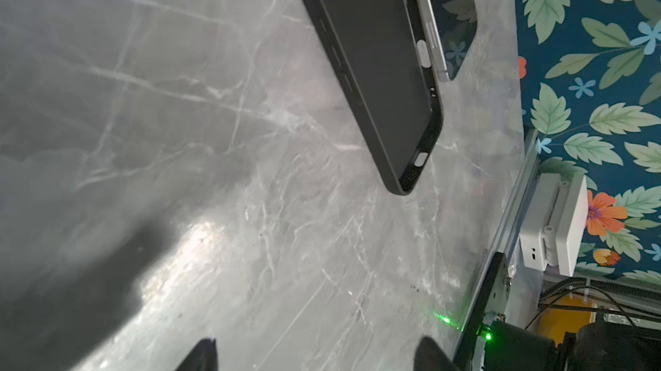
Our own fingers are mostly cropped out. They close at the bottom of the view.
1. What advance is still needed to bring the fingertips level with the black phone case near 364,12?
Approx. 12.0 cm
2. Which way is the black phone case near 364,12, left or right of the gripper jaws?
Right
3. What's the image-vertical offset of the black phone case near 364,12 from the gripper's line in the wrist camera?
Up 7.4 cm
